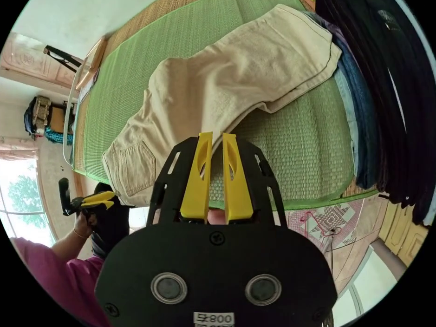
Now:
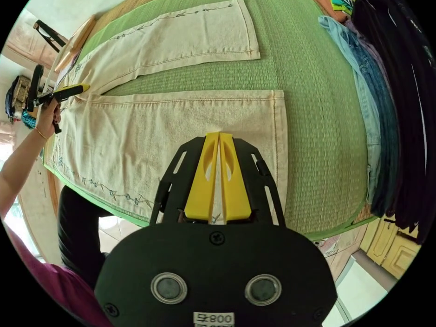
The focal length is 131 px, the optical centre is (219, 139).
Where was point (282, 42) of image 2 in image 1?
[260, 44]
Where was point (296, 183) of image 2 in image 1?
[276, 155]
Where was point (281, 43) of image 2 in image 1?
[259, 45]
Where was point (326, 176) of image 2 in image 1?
[303, 149]
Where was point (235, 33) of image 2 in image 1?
[221, 44]
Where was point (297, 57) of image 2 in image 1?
[273, 55]
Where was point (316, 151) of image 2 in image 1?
[292, 129]
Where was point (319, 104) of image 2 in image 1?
[293, 91]
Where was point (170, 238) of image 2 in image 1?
on the gripper
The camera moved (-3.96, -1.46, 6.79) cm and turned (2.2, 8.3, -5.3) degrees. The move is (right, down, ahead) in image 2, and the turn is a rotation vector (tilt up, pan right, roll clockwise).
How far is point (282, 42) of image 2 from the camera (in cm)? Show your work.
In image 1: (260, 44)
Lens distortion: too large to triangulate
Estimated depth ≈ 17.6 cm
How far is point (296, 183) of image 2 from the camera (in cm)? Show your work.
In image 1: (276, 155)
Lens distortion: too large to triangulate
Estimated depth ≈ 14.9 cm
